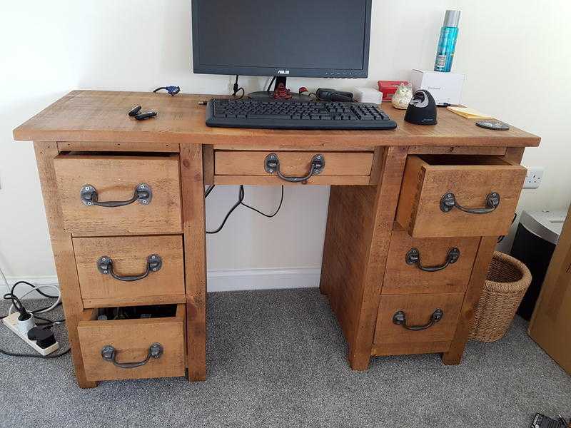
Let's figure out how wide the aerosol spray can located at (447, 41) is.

0.05 meters.

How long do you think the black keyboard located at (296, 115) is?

0.45 meters.

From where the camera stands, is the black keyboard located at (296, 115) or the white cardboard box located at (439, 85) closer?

The black keyboard.

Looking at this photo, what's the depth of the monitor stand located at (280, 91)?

1.70 meters.

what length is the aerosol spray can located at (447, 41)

0.17 meters.

